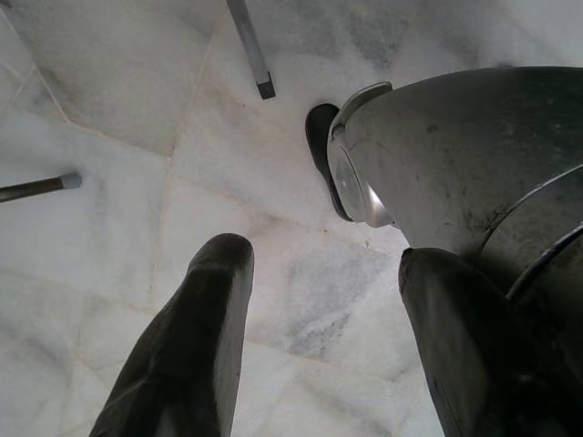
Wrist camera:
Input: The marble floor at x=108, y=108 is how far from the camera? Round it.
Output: I'd say 59 centimetres.
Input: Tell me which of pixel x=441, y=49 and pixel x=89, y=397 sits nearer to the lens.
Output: Pixel x=441, y=49 sits closer.
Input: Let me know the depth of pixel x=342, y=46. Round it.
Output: I'd estimate 56 centimetres.
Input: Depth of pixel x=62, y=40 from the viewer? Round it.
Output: Around 56 centimetres.
